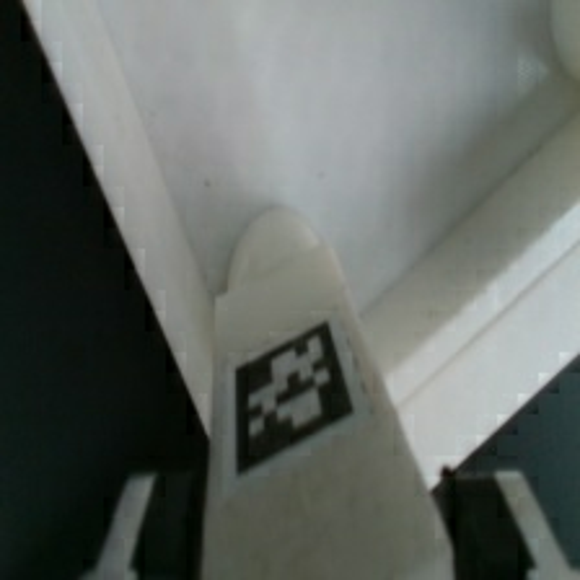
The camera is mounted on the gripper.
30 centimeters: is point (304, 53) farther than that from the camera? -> no
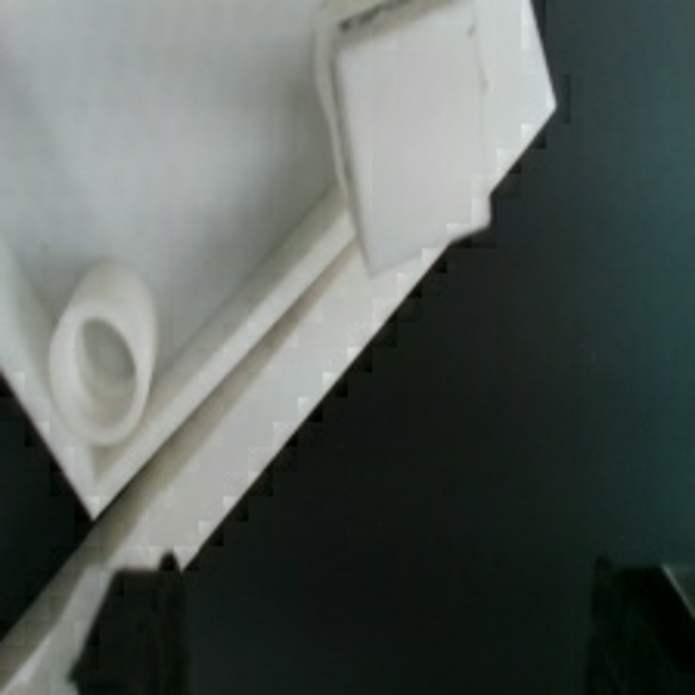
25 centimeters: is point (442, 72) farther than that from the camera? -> no
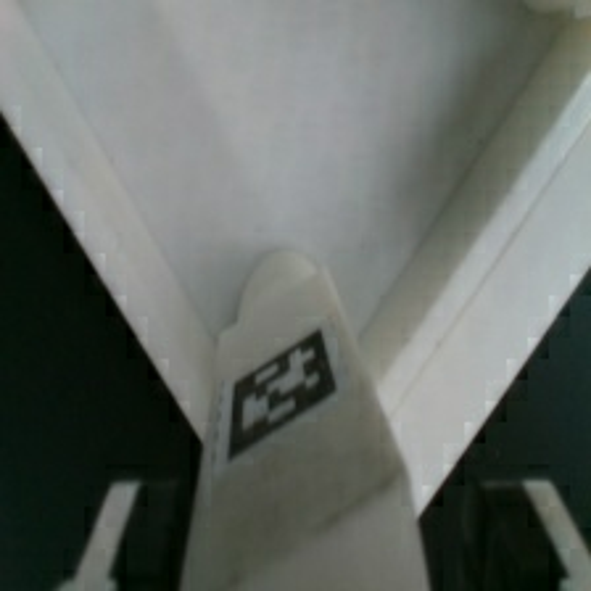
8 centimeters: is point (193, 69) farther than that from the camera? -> yes
